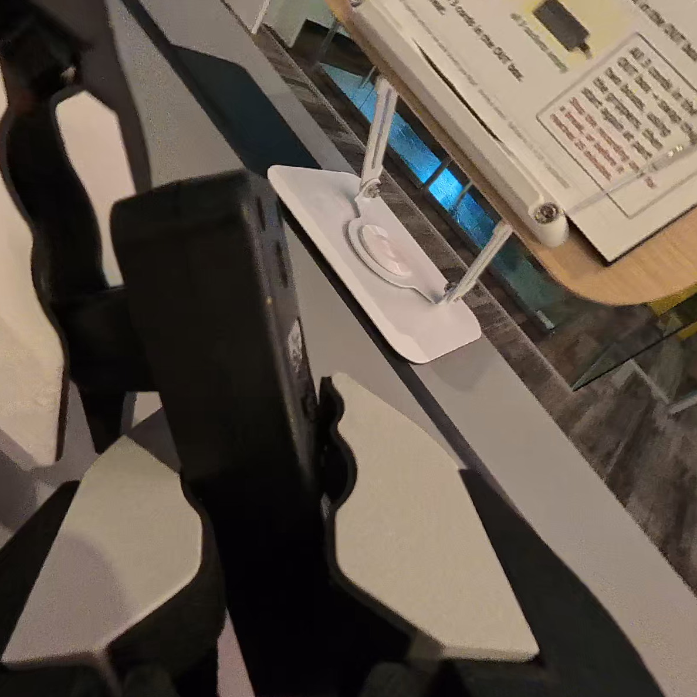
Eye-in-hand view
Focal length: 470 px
In this image, the depth of the spot at <257, 561> is roughly 0.089 meters.
Along the camera's viewing axis, the spot at <600, 74> is 0.318 meters out.
From the lens, the spot at <354, 355> is about 0.358 meters away.
